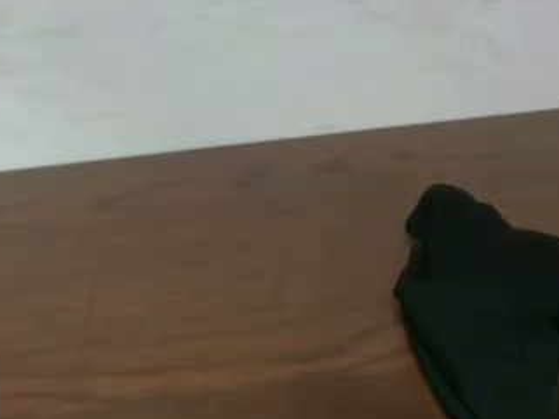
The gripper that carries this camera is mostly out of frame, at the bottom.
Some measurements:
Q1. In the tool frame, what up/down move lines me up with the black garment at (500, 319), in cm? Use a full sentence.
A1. The up/down move of the end effector in its own frame that lines it up with the black garment at (500, 319) is 11.8cm down.

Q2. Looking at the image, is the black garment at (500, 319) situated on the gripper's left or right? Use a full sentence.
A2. To bring the tool in line with the black garment at (500, 319), nudge it right.

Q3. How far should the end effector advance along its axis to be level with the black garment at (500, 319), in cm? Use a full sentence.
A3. The along-axis distance from the fingertips to the black garment at (500, 319) works out to 18.2cm.

